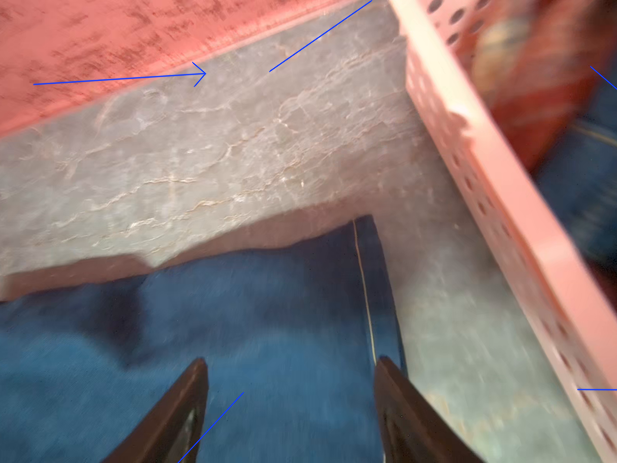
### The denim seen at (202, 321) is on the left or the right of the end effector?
Left

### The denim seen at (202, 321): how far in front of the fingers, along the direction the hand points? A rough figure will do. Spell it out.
Seventy-five millimetres

